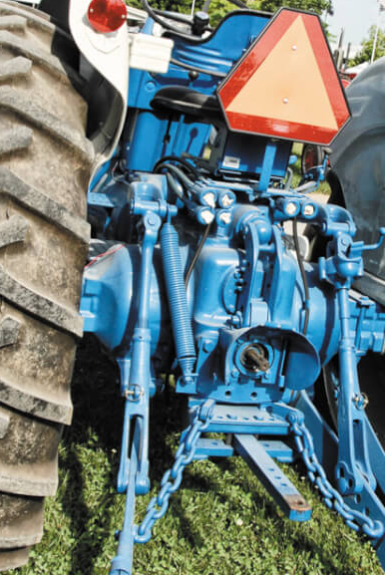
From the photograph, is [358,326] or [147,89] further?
[147,89]

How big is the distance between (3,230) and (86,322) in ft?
2.11

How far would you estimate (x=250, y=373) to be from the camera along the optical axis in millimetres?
2847

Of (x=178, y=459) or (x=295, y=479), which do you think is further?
(x=295, y=479)

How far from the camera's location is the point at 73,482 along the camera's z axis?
3383 millimetres

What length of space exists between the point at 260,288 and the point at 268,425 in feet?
1.35

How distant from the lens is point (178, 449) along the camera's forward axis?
8.58ft

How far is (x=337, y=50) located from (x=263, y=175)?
131 centimetres

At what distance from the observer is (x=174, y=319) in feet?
9.12

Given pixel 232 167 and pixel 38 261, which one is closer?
pixel 38 261

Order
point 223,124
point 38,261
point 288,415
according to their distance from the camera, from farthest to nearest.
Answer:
1. point 223,124
2. point 288,415
3. point 38,261

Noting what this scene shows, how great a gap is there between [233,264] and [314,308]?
30 centimetres

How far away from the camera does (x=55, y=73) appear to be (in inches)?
103

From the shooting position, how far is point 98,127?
9.48ft

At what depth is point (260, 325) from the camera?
275cm

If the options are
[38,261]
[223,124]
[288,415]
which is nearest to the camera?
[38,261]

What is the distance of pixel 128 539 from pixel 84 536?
712mm

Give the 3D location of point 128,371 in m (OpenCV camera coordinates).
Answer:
(-0.18, 0.24, 2.72)

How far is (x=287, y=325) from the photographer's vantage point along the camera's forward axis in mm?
2801

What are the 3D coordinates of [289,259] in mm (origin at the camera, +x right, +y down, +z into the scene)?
(302, -88, 2849)

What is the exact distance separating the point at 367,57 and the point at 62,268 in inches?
1170

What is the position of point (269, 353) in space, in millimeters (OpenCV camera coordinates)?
(238, 199, 2849)

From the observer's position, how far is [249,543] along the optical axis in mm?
3158
